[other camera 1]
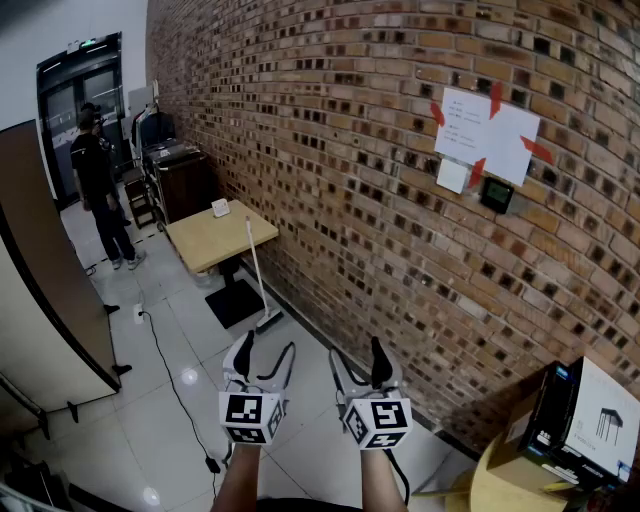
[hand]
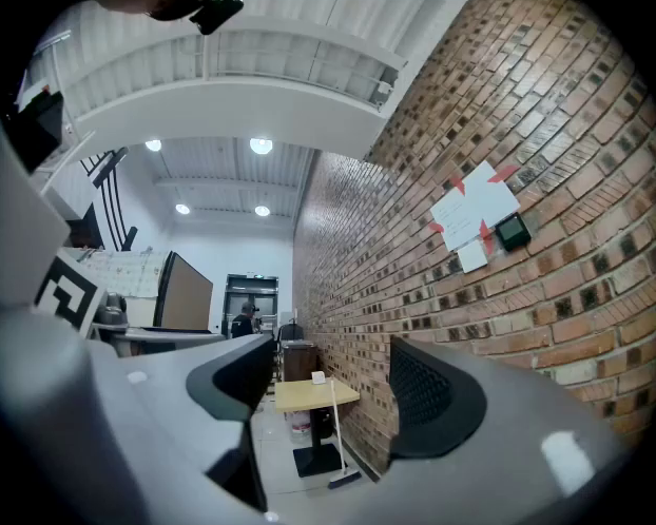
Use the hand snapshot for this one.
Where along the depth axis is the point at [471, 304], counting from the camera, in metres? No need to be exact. 0.4 meters
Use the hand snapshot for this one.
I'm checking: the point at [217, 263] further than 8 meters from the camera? no
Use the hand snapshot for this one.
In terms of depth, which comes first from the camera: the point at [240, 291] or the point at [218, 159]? the point at [218, 159]
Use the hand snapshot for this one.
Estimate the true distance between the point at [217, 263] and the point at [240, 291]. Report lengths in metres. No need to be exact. 1.4 meters
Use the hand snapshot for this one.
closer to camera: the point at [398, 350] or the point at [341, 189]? the point at [398, 350]
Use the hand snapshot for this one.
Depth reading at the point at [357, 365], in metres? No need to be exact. 1.1 meters
